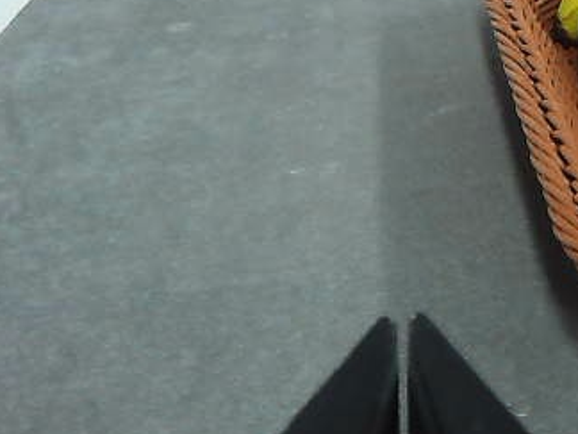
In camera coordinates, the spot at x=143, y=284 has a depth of 0.334 meters.
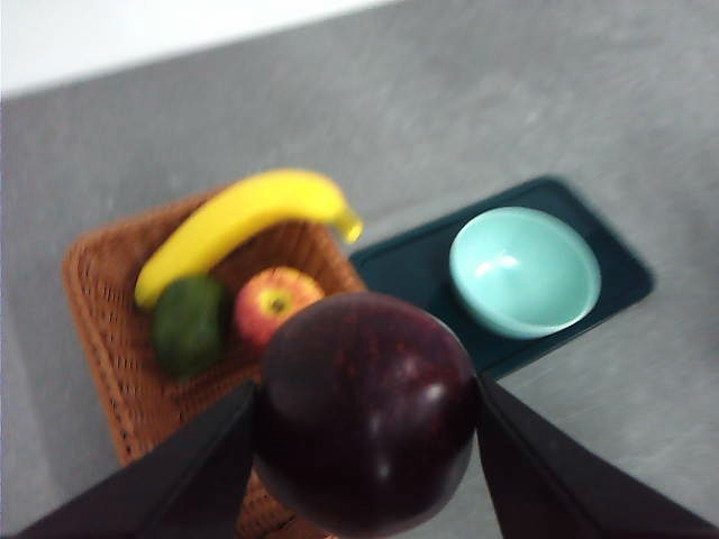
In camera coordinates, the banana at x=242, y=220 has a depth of 0.402 meters.
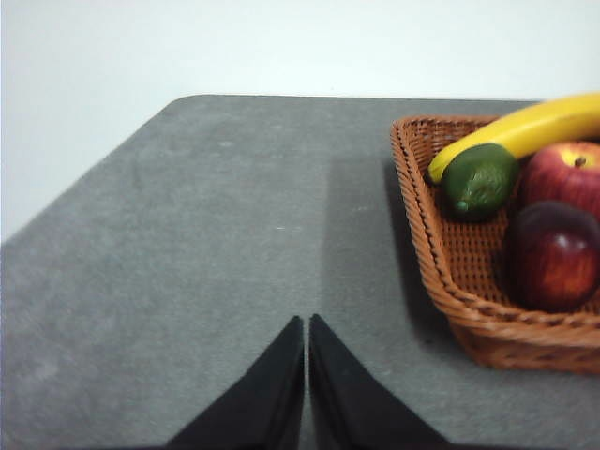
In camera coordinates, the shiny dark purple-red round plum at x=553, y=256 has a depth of 0.250 meters.
